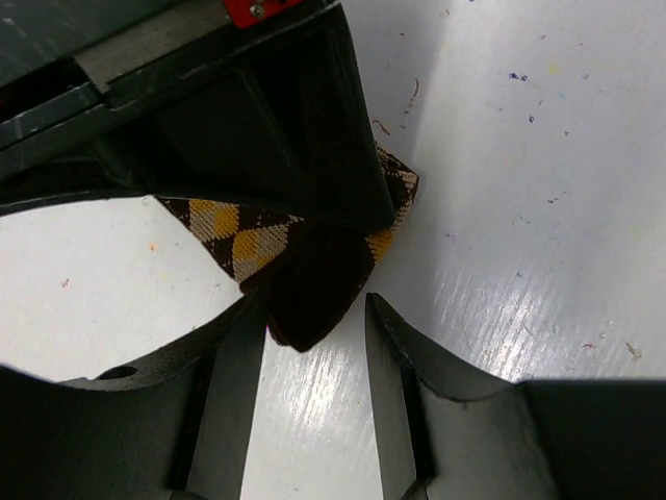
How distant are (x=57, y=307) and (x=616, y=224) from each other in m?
0.26

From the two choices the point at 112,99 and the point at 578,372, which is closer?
the point at 112,99

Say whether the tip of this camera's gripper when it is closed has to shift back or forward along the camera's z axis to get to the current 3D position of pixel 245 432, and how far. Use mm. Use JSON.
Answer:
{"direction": "back", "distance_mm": 31}

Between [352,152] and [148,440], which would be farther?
[352,152]

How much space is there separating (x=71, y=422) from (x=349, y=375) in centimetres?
14.1

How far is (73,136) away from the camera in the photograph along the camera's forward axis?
8.7 cm

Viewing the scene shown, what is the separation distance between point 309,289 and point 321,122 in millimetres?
73

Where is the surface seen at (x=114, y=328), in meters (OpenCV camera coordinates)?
(-0.108, 0.038, 0.203)

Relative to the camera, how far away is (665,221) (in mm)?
142

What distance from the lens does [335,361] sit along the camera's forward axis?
17.7 cm

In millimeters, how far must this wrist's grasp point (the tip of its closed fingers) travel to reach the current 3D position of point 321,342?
36

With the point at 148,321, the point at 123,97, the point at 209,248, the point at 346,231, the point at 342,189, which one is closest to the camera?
the point at 123,97

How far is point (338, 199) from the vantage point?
0.13m

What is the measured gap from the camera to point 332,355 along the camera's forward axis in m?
0.18

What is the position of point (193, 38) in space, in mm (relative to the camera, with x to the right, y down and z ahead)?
(-26, -40, 76)

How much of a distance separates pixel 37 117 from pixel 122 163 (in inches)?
0.78

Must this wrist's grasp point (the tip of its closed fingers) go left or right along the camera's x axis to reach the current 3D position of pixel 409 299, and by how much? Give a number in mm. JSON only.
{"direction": "right", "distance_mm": 38}

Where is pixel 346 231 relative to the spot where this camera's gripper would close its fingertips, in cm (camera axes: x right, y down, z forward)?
(1.1, -2.5, 0.3)

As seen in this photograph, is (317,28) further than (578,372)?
No

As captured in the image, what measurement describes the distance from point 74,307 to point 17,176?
5.10 inches

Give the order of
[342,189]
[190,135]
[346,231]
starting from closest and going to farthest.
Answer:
[190,135] < [342,189] < [346,231]

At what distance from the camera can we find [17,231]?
0.692ft

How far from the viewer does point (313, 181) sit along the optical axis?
124mm

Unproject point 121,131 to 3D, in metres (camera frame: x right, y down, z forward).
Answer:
(-0.051, -0.029, 0.097)

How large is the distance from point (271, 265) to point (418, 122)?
82 mm

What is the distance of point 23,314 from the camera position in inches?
8.49

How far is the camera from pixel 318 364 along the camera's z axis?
0.587ft
